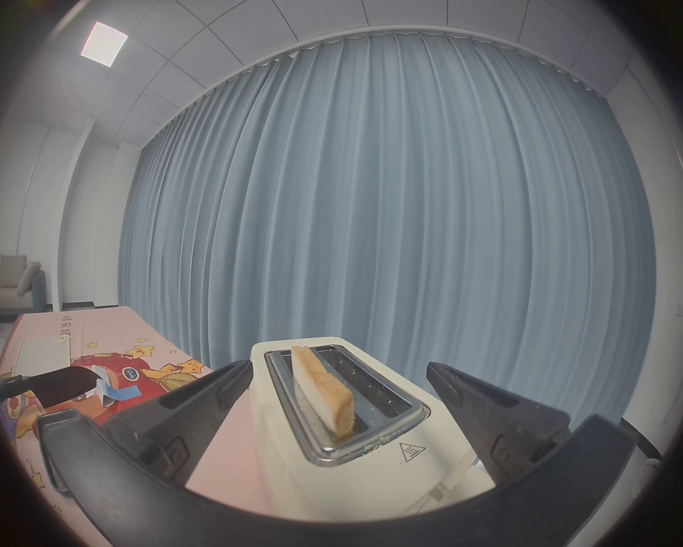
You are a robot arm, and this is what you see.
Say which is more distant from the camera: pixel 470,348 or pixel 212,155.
pixel 212,155

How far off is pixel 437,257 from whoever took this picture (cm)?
~68.4cm

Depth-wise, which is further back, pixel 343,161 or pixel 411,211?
pixel 343,161

